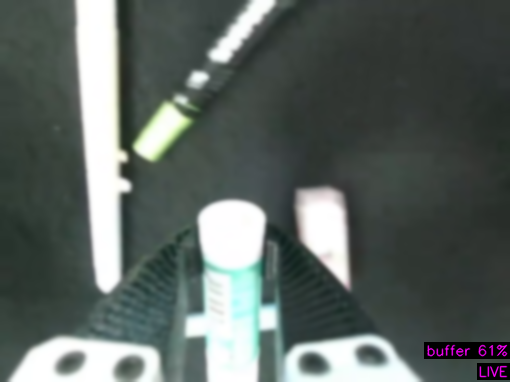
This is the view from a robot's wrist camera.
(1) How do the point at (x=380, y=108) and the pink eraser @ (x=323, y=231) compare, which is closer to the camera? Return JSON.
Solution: {"estimate": "point at (x=380, y=108)"}
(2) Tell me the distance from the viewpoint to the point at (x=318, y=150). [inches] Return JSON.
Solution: {"estimate_in": 6.0}
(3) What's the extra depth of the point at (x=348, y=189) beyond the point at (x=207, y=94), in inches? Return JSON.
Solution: {"estimate_in": 0.9}
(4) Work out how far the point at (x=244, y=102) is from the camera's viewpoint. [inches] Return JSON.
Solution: {"estimate_in": 5.6}
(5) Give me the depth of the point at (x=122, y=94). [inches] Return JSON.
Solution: {"estimate_in": 5.6}
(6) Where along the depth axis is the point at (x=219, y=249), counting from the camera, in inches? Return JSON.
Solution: {"estimate_in": 4.7}
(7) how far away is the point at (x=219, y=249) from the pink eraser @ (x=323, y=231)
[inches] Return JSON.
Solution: {"estimate_in": 2.5}
